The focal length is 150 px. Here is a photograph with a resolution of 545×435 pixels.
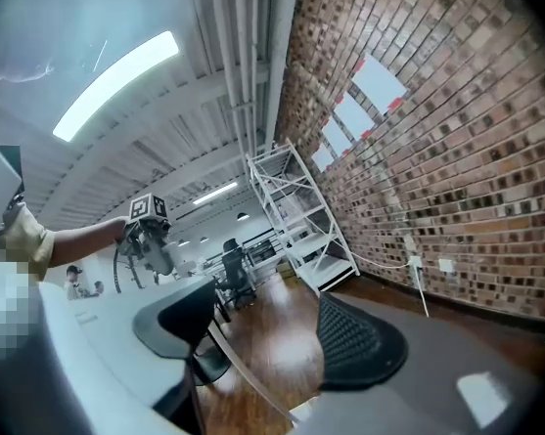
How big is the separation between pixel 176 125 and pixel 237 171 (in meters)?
2.614

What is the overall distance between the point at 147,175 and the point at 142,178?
0.133m

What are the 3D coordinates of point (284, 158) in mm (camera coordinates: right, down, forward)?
(175, -840, 2025)

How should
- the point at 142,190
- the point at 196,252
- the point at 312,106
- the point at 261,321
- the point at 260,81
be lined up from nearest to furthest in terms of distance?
1. the point at 312,106
2. the point at 260,81
3. the point at 261,321
4. the point at 142,190
5. the point at 196,252

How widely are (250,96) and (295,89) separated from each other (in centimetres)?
62.5

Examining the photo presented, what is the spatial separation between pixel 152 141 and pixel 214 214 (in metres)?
3.057

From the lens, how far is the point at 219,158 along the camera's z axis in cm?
275.6

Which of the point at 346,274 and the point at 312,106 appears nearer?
the point at 312,106

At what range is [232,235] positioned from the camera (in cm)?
460.5

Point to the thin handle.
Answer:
(245, 372)

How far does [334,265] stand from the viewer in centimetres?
193.0

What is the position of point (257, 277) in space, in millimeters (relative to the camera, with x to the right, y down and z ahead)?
(-370, 1563, 3734)

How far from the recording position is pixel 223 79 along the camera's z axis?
1.226 meters

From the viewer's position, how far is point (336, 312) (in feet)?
0.265

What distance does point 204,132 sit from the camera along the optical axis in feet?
7.083

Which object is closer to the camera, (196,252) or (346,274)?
(346,274)

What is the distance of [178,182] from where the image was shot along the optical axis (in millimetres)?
2677

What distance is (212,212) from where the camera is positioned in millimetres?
4538
